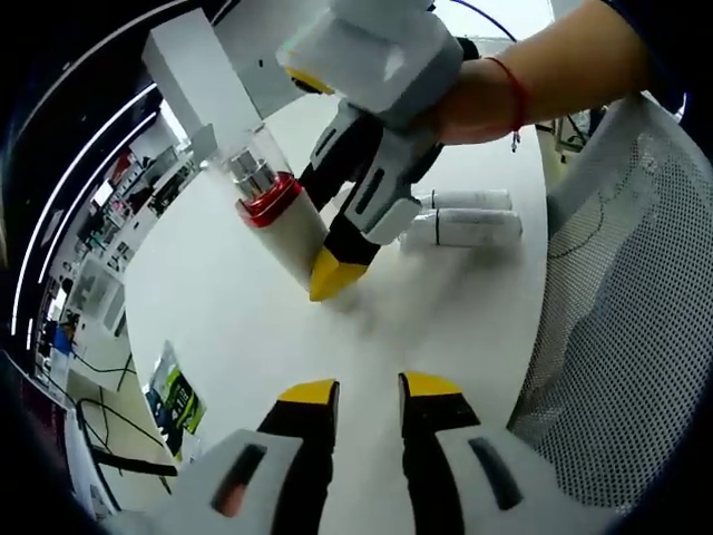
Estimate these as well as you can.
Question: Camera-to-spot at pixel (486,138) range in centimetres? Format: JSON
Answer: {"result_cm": 11.6}

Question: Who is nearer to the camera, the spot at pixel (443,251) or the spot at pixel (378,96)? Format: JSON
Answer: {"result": "spot at pixel (378,96)"}

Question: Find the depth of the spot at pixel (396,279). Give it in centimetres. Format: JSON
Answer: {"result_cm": 21.9}

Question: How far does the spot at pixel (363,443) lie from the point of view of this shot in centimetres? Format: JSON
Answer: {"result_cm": 14.4}

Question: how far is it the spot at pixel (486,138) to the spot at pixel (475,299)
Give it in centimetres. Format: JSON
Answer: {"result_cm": 12.8}

